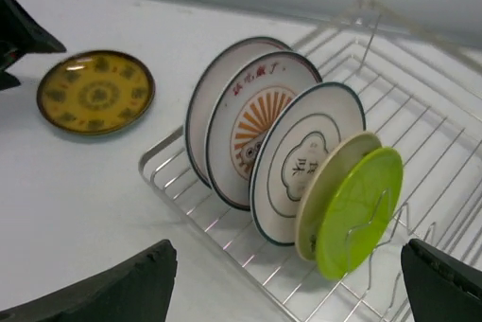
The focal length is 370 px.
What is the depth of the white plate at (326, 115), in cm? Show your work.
Real size ≈ 15.8 cm
Edges: (257, 226), (344, 85)
Apparent size = √((344 - 257)² + (226 - 85)²) = 166 px
Distance = focal length × real size / apparent size = 370 × 15.8 / 166 = 35.2 cm
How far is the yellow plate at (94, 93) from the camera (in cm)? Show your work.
Real size ≈ 14.8 cm
Edges: (37, 92), (153, 92)
Apparent size = 153 - 37 = 116 px
Distance = focal length × real size / apparent size = 370 × 14.8 / 116 = 47.2 cm
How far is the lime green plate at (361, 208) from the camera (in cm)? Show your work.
Real size ≈ 13.9 cm
Edges: (327, 277), (391, 149)
Apparent size = √((391 - 327)² + (277 - 149)²) = 143 px
Distance = focal length × real size / apparent size = 370 × 13.9 / 143 = 36.0 cm
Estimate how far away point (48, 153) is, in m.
0.460
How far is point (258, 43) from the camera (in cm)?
36.2
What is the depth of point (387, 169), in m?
0.368
